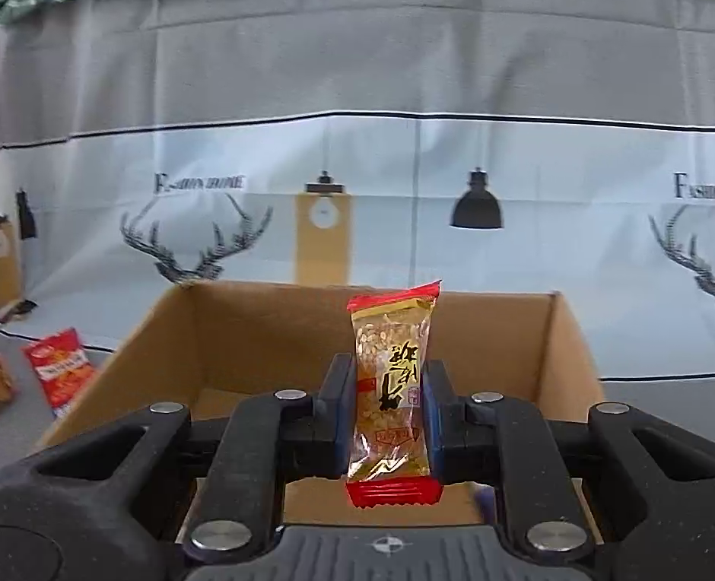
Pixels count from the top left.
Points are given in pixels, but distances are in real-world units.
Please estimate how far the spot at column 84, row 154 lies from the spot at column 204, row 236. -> 19.5 cm.
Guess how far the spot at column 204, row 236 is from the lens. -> 60.7 cm.
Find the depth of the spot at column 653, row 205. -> 56.1 cm.
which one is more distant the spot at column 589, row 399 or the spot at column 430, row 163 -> The spot at column 430, row 163.
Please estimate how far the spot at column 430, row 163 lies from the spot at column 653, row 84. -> 27.3 cm.
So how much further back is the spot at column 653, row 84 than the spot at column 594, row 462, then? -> 46.2 cm.
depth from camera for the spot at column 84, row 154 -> 62.3 cm.
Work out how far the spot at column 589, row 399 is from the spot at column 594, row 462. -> 21.3 cm.
